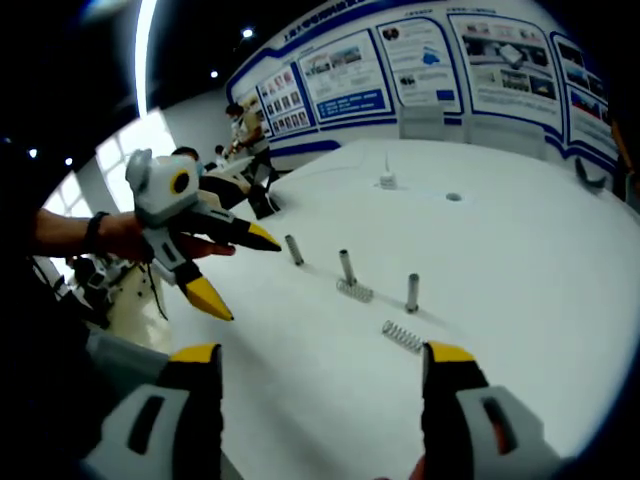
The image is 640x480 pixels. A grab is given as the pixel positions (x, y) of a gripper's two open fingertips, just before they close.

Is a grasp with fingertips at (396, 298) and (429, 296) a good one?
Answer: Yes

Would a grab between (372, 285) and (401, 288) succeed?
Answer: No

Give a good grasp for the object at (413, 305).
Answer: [[399, 302], [425, 288]]

